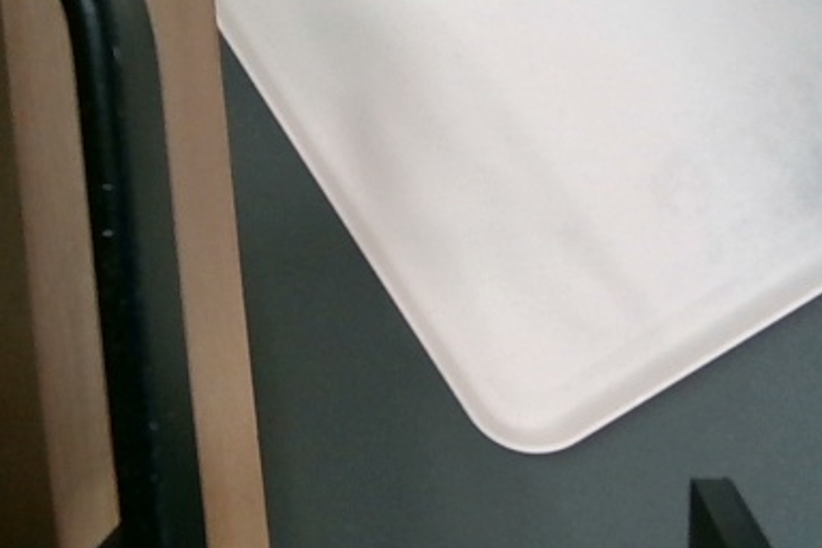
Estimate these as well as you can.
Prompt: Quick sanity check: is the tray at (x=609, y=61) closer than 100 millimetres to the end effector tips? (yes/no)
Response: No.

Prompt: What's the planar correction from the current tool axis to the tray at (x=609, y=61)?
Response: Right: 61 millimetres; up: 91 millimetres.

